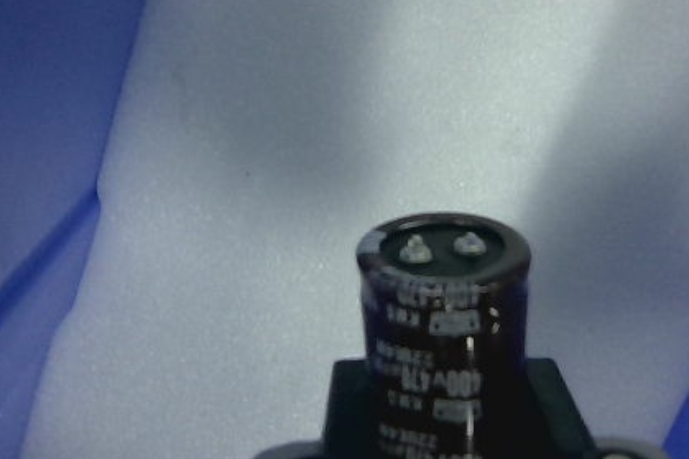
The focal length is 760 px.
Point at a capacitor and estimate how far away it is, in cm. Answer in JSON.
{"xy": [443, 273], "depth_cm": 13.6}
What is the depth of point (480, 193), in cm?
24.3
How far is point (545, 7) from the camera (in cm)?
22.8
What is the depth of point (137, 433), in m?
0.264
